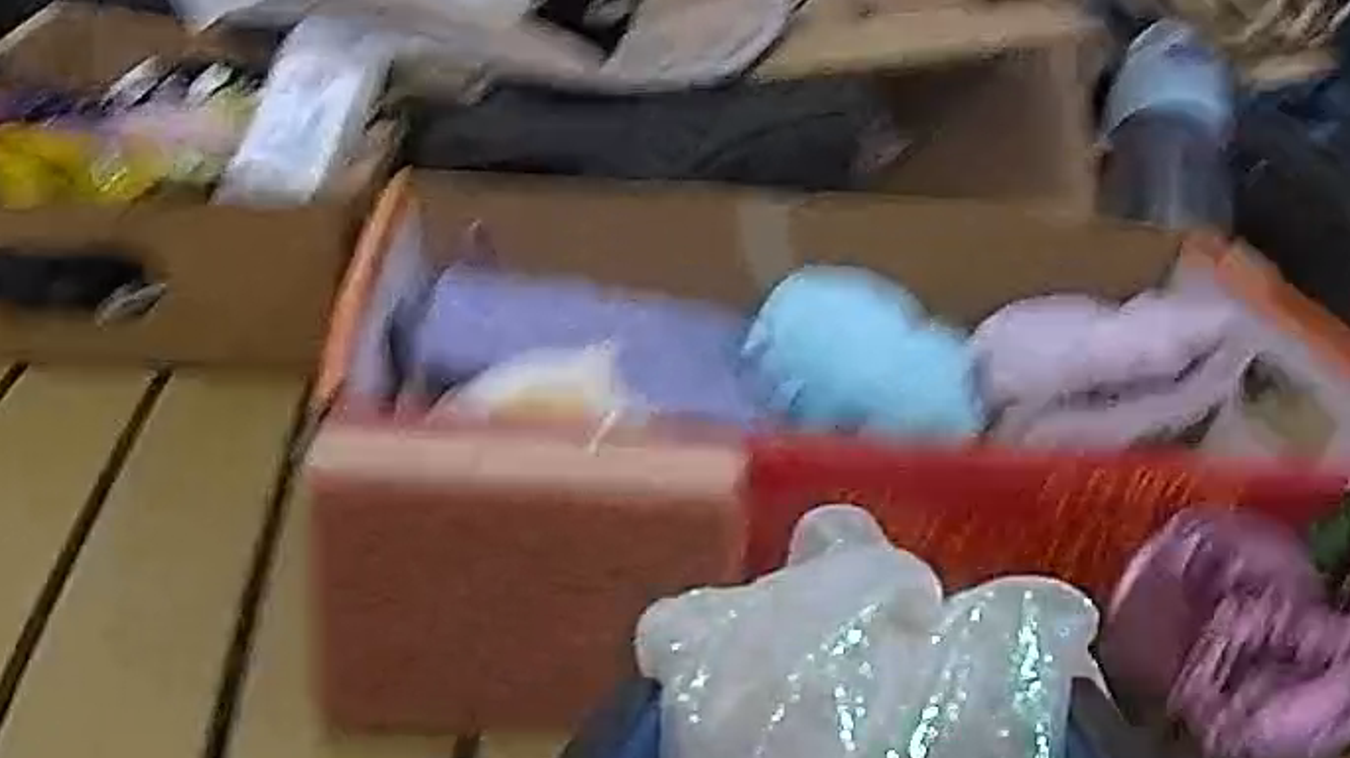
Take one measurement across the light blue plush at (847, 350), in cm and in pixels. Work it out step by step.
Actual span ≈ 8.2 cm
Edge pixels: (746, 340), (970, 363)
Span in the image = √((970 - 746)² + (363 - 340)²) = 225 px
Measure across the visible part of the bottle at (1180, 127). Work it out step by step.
Actual span ≈ 7.2 cm
Edge pixels: (1103, 126), (1233, 128)
Span in the image = √((1233 - 1103)² + (128 - 126)²) = 130 px
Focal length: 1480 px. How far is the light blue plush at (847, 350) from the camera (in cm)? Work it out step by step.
Distance from the camera = focal length × actual span / span in the image = 1480 × 8.2 / 225 = 53.9 cm
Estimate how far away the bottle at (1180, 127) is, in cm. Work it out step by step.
Distance from the camera = focal length × actual span / span in the image = 1480 × 7.2 / 130 = 82.0 cm
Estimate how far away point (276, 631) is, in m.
0.359
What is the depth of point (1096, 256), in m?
0.595
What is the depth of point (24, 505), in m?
0.393
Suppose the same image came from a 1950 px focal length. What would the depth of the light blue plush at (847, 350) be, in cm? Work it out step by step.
Distance from the camera = focal length × actual span / span in the image = 1950 × 8.2 / 225 = 71.1 cm
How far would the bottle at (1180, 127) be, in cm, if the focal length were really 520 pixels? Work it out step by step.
Distance from the camera = focal length × actual span / span in the image = 520 × 7.2 / 130 = 28.8 cm
